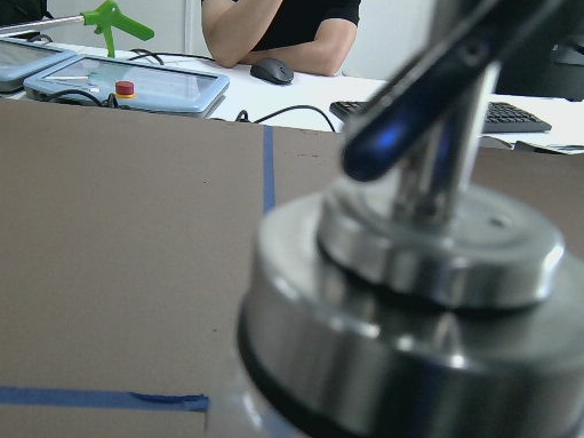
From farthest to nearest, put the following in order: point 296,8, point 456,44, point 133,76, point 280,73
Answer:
1. point 296,8
2. point 280,73
3. point 133,76
4. point 456,44

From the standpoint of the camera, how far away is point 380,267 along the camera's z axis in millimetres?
164

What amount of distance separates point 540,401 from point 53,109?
551mm

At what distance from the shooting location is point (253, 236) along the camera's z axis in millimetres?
371

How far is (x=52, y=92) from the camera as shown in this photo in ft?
2.714

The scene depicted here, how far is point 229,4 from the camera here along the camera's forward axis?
1209 mm

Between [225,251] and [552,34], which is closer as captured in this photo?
[225,251]

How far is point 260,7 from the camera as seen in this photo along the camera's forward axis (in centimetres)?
113.1

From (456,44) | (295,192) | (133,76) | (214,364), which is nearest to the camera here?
(456,44)

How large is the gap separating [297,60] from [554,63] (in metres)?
0.618

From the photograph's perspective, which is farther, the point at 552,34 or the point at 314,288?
the point at 552,34

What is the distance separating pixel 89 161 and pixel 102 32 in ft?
2.373

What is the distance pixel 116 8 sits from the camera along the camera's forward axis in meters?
1.070

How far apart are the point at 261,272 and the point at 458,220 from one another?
0.233 ft

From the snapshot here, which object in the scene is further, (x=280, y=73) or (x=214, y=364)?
(x=280, y=73)

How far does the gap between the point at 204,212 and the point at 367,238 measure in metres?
0.268

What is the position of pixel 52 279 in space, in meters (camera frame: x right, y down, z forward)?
(-0.146, 0.037, 0.321)

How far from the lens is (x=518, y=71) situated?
2.413ft

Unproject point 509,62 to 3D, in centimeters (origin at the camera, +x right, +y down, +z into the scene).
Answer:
(29.6, -21.4, 72.4)

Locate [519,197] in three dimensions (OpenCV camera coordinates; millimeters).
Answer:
(227, -22, 526)

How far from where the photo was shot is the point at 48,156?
0.468 meters

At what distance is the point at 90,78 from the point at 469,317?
0.884 m

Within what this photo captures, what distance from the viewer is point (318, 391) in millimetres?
155
